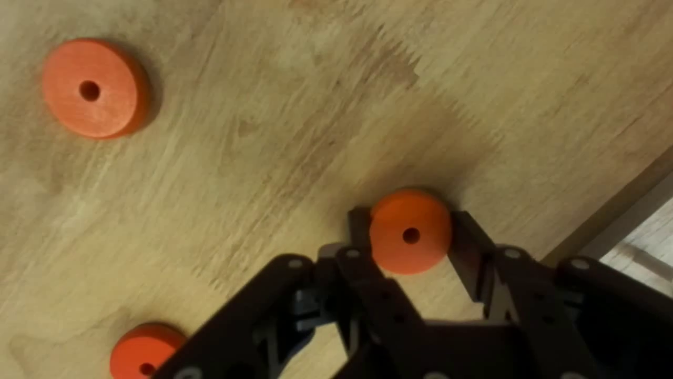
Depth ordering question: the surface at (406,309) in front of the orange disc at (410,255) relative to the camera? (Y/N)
Y

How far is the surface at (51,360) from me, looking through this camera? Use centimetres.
Maybe 18.8 cm.

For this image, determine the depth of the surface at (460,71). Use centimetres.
It's about 15.3 cm away.

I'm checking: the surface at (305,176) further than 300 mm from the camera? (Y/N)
N

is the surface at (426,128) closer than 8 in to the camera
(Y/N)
Y

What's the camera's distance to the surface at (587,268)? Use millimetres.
Depth: 115 mm.

